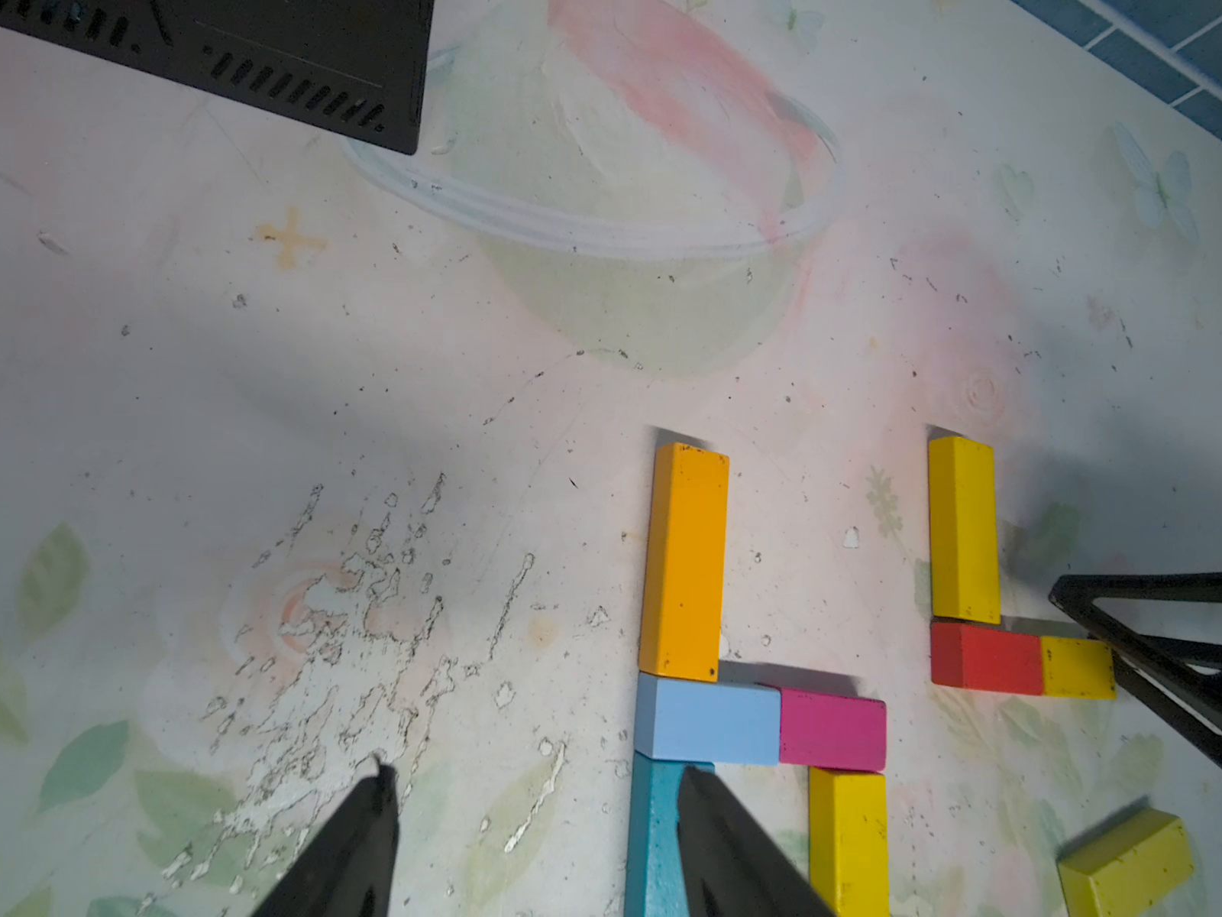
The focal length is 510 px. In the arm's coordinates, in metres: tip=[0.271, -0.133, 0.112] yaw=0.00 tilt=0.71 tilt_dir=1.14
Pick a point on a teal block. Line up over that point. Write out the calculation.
Teal block: pixel (653, 840)
Going straight down, the gripper lands at: (448, 671)
Gap right in the picture ≈ 0.076 m
Gap up in the picture ≈ -0.059 m
Picture right, in the arm's axes = (cos(yaw), sin(yaw)) = (cos(0.00), sin(0.00)) = (1.000, 0.000)
Picture up, in the arm's axes = (-sin(yaw), cos(yaw)) = (0.000, 1.000)
Move = gap right × picture right + gap up × picture up = 0.076 × (1.000, 0.000) + (-0.059) × (0.000, 1.000) = (0.076, -0.059) m
Target = tip + move = (0.271, -0.133) + (0.076, -0.059) = (0.347, -0.192) m
Length of the move = √(0.076² + (-0.059)²) = 0.096 m
Lined up before moving (within 0.02 m)? 0.096 ≥ 0.02, so no
